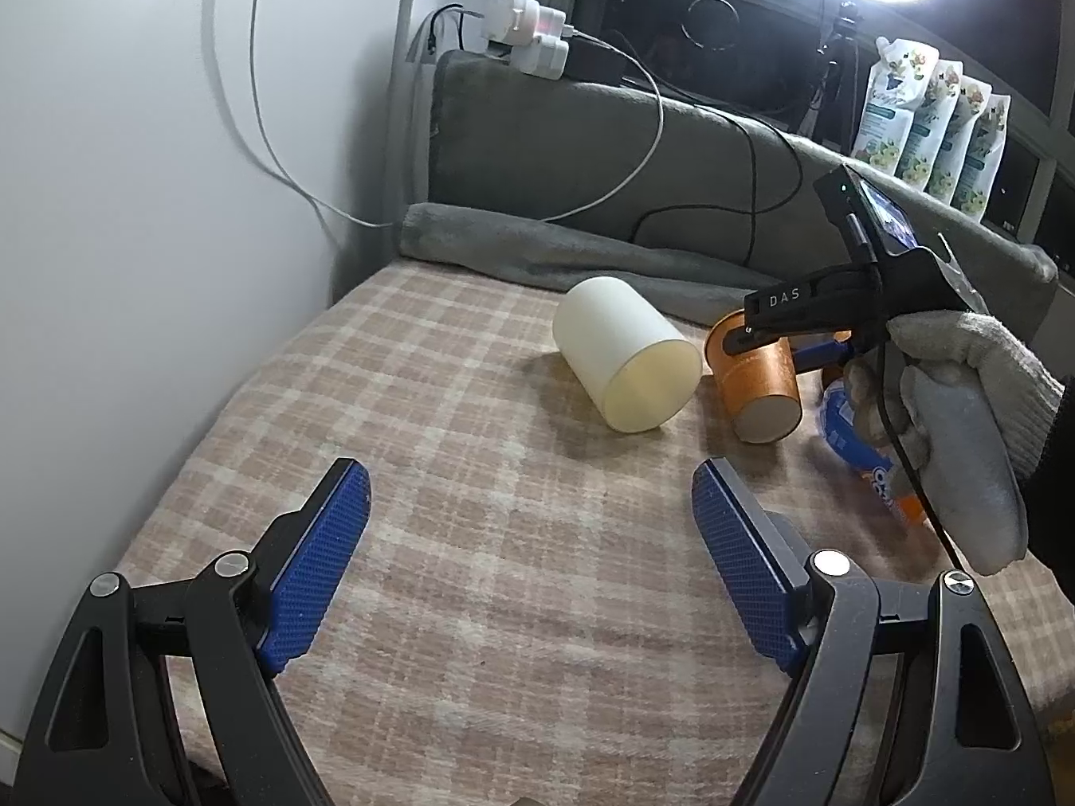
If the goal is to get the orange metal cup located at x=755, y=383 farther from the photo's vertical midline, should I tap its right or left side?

left

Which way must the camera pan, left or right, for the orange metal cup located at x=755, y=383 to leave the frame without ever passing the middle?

left

